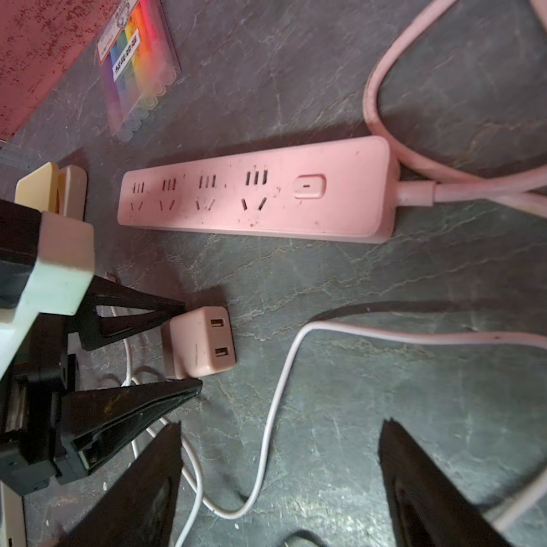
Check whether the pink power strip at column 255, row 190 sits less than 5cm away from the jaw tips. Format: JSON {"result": false}
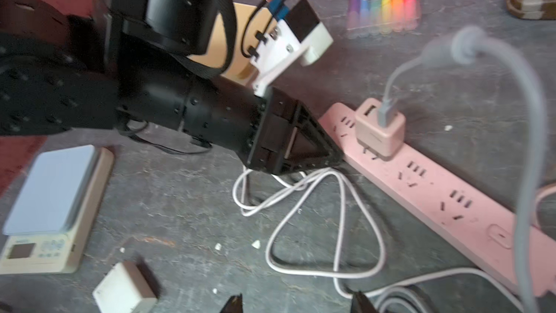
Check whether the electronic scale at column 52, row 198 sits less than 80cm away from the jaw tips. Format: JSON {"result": true}
